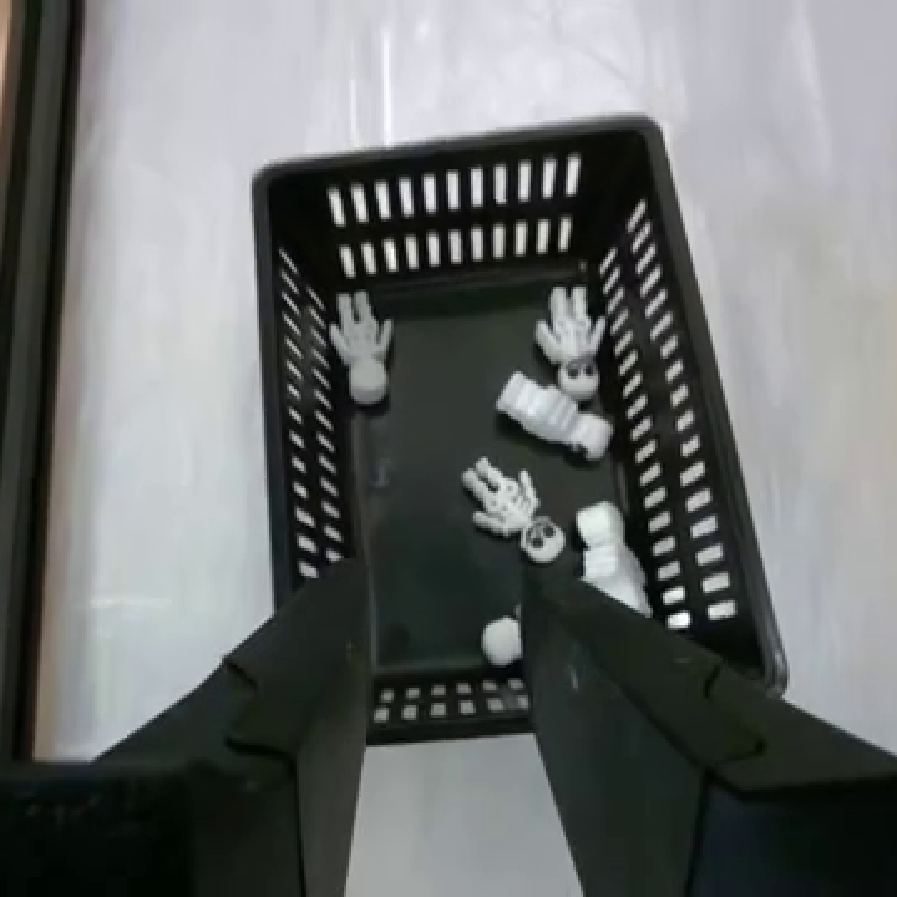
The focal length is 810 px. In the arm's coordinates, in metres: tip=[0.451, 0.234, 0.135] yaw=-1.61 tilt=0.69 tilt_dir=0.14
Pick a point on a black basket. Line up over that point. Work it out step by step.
Black basket: pixel (666, 374)
Where the gripper would land: (478, 669)
Gap right in the image ≈ 0.053 m
Gap up in the image ≈ 0.073 m
Image right, in the arm's axes = (cos(yaw), sin(yaw)) = (cos(-1.61), sin(-1.61)) = (-0.039, -0.999)
Image up, in the arm's axes = (-sin(yaw), cos(yaw)) = (0.999, -0.039)
Move = gap right · image right + gap up · image up = 0.053 · (-0.039, -0.999) + 0.073 · (0.999, -0.039) = (0.071, -0.056) m
Target = tip + move = (0.451, 0.234) + (0.071, -0.056) = (0.522, 0.178) m
Distance to move = √(0.071² + (-0.056)²) = 0.090 m
Lined up before the move (within 0.02 m)? 0.090 ≥ 0.02, so no
